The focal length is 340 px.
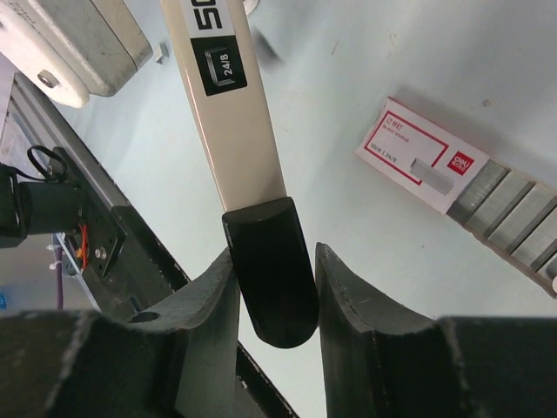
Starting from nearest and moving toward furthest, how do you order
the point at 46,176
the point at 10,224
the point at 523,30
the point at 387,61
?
1. the point at 523,30
2. the point at 387,61
3. the point at 10,224
4. the point at 46,176

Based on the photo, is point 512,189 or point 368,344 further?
point 512,189

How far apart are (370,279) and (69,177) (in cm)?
40.7

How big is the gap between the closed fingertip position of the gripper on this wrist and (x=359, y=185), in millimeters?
93

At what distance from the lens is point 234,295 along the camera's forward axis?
111 mm

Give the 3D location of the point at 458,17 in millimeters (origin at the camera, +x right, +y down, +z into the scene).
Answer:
(97, -107, 185)

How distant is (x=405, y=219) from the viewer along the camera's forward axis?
0.668ft

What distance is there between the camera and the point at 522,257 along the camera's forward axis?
16.7 centimetres

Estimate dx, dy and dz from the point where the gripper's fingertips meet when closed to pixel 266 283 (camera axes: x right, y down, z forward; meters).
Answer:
(-0.004, 0.009, -0.028)

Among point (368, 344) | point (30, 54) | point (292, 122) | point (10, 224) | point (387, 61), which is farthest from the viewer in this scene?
point (10, 224)

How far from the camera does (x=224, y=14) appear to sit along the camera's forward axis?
4.36 inches

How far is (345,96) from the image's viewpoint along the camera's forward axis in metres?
0.225

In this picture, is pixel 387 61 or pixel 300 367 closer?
pixel 387 61

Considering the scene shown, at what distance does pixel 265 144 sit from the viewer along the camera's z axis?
122 mm

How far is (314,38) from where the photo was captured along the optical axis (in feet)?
0.782

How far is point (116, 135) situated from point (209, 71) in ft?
1.094

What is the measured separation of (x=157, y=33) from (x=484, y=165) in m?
0.331

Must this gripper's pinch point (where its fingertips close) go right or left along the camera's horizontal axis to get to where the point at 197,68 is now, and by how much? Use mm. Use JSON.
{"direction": "left", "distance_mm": 26}

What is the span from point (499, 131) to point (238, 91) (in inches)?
5.54

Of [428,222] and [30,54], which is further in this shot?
[428,222]

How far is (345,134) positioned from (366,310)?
6.61 inches

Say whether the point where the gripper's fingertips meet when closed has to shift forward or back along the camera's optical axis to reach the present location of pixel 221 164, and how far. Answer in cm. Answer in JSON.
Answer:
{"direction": "back", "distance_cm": 3.2}

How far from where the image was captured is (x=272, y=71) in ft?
0.853

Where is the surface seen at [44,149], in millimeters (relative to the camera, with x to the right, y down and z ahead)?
(-308, -81, 436)

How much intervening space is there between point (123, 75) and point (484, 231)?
0.586 ft

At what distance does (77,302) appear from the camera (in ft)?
1.485

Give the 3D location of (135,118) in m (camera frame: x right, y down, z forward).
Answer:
(-0.162, -0.102, 0.371)
